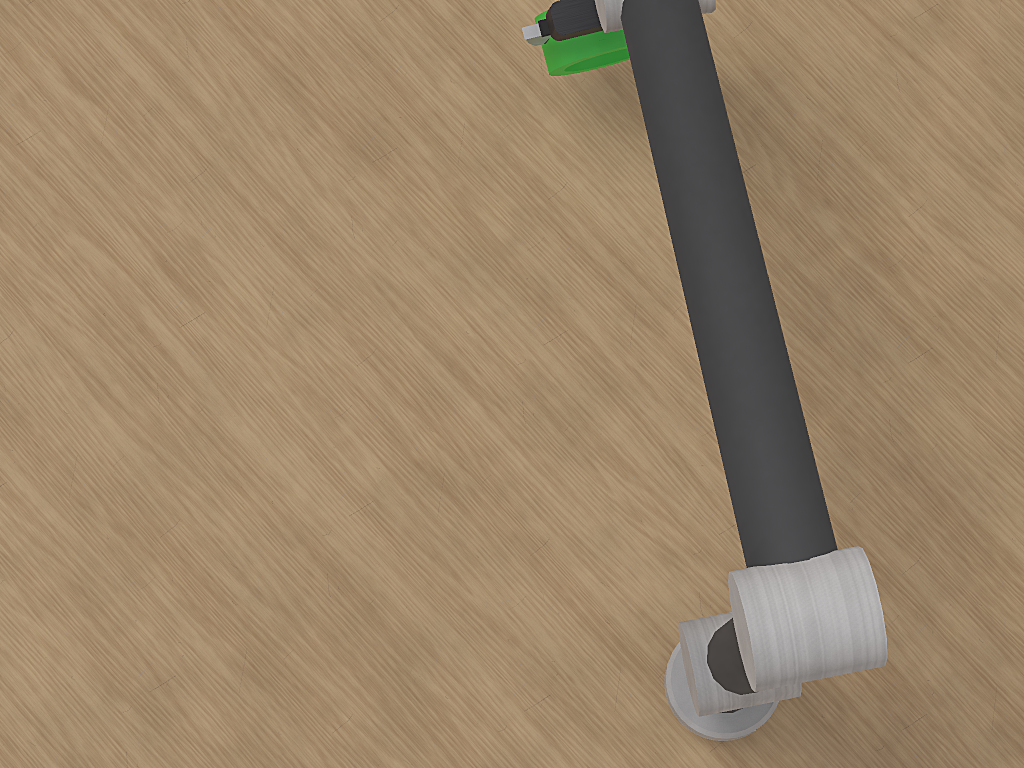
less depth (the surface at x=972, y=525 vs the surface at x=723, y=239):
The surface at x=723, y=239.
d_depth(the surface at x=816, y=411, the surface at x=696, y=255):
1.8 ft.
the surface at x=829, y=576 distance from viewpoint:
5.1 ft.
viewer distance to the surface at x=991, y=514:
7.3 ft.
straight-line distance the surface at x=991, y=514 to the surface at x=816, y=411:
0.6 ft.
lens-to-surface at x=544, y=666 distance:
7.2 ft.
